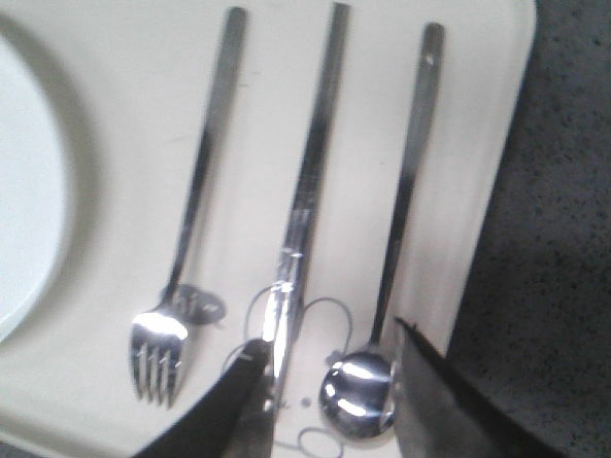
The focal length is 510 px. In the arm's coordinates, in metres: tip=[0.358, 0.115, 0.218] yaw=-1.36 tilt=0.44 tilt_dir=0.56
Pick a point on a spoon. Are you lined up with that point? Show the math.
Spoon: pixel (355, 400)
Spot straight below the gripper: (376, 320)
Error right in the picture ≈ -0.009 m
Error up in the picture ≈ -0.034 m
Picture right, in the arm's axes = (cos(yaw), sin(yaw)) = (cos(-1.36), sin(-1.36)) = (0.209, -0.978)
Picture up, in the arm's axes = (-sin(yaw), cos(yaw)) = (0.978, 0.209)
Move = error right * picture right + error up * picture up = -0.009 * (0.209, -0.978) + (-0.034) * (0.978, 0.209) = (-0.035, 0.002) m
Target = tip + move = (0.358, 0.115) + (-0.035, 0.002) = (0.323, 0.117) m
Distance to move = sqrt((-0.035)^2 + 0.002^2) = 0.035 m
Lined up (within 0.02 m)? 0.035 >= 0.02, so no
